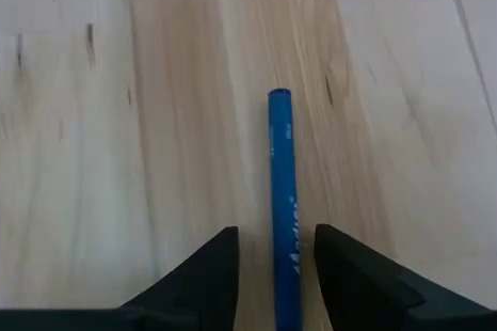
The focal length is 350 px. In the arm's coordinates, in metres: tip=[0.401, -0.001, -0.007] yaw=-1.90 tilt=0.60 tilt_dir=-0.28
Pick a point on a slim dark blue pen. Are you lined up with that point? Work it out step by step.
Slim dark blue pen: pixel (284, 178)
Spot straight below the gripper: (275, 240)
Offset right in the image ≈ 0.002 m
Offset up in the image ≈ 0.018 m
Image right, in the arm's axes = (cos(yaw), sin(yaw)) = (cos(-1.90), sin(-1.90)) = (-0.323, -0.946)
Image up, in the arm's axes = (-sin(yaw), cos(yaw)) = (0.946, -0.323)
Move = offset right · image right + offset up · image up = 0.002 · (-0.323, -0.946) + 0.018 · (0.946, -0.323) = (0.016, -0.008) m
Goal = tip + move = (0.401, -0.001) + (0.016, -0.008) = (0.417, -0.009) m
Length of the move = √(0.016² + (-0.008)²) = 0.018 m
Lined up (within 0.02 m)? 0.018 < 0.02, so yes
